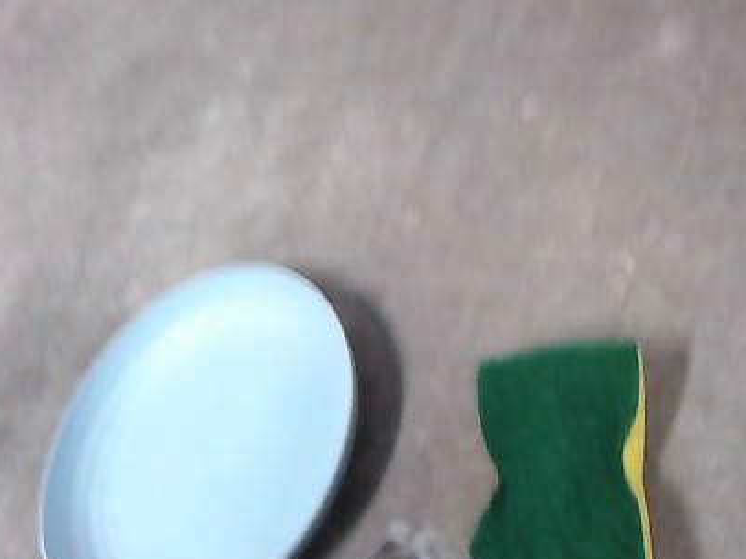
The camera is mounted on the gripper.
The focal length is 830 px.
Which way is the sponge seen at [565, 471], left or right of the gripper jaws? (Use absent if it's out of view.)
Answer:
right
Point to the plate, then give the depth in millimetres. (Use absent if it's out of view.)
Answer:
[201, 440], 441 mm
